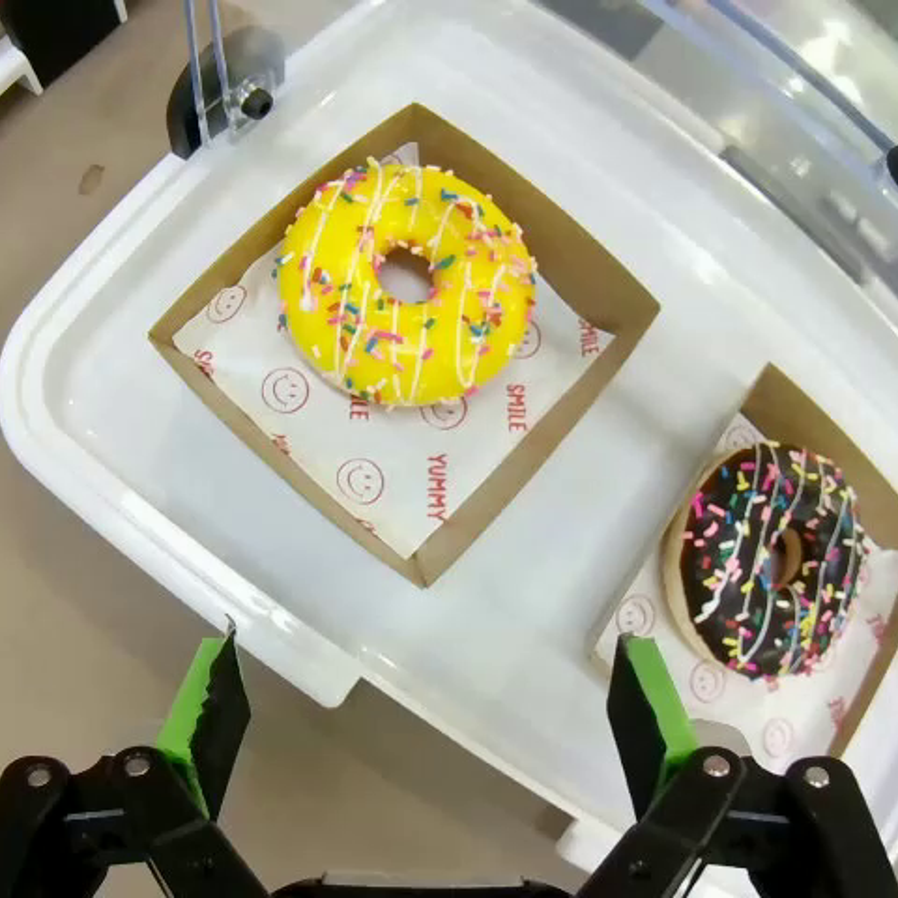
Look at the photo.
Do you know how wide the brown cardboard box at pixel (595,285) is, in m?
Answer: 0.13 meters.
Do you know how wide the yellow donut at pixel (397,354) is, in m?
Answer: 0.09 meters.
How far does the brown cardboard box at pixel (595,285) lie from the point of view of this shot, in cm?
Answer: 25 centimeters.
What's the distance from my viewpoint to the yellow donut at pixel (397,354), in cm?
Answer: 22 centimeters.
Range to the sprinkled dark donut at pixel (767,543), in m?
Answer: 0.23 meters.
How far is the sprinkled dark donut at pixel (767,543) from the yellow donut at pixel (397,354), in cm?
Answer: 15 centimeters.
